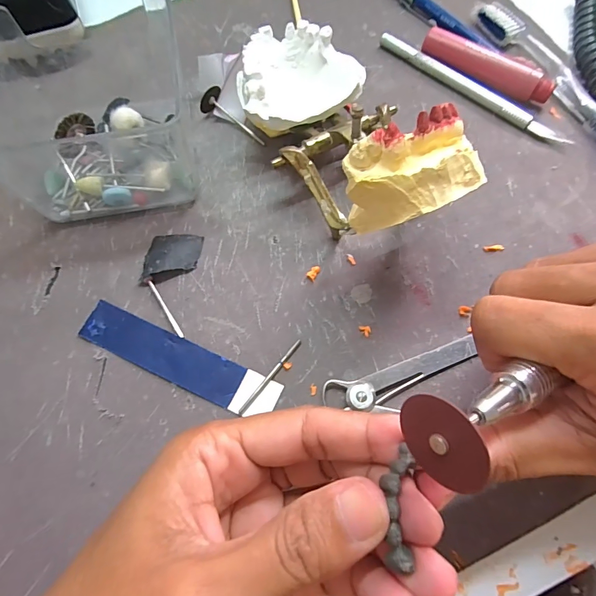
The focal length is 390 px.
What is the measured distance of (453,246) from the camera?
0.701ft

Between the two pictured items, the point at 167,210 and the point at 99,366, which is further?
the point at 167,210

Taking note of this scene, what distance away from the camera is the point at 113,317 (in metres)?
0.20

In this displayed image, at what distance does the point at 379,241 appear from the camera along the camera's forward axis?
214 millimetres

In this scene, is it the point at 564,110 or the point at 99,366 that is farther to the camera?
the point at 564,110

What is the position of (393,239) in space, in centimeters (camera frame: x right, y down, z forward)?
(5.3, -3.2, 21.4)

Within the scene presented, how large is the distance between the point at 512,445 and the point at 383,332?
8.5 centimetres

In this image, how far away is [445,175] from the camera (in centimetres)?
14.0

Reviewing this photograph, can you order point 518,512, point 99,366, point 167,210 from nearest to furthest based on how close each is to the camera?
1. point 518,512
2. point 99,366
3. point 167,210

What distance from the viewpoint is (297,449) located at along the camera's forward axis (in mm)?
127

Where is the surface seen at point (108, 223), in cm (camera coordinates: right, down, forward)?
(-10.7, -4.2, 21.8)

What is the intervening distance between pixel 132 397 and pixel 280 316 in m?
0.08

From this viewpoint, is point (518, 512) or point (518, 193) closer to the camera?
point (518, 512)

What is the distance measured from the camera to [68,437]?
0.17m

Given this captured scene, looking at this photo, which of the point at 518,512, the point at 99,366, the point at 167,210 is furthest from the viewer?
the point at 167,210

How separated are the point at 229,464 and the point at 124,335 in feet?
0.32

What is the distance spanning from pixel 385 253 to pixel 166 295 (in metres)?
0.12

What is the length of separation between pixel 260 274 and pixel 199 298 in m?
0.03

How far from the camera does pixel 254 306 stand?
0.20 metres

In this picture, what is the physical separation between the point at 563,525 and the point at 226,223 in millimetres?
214

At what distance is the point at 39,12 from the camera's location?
0.23 meters

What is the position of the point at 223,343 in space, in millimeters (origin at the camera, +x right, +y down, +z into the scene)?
(-37, 22, 192)

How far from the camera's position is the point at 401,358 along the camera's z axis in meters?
0.19
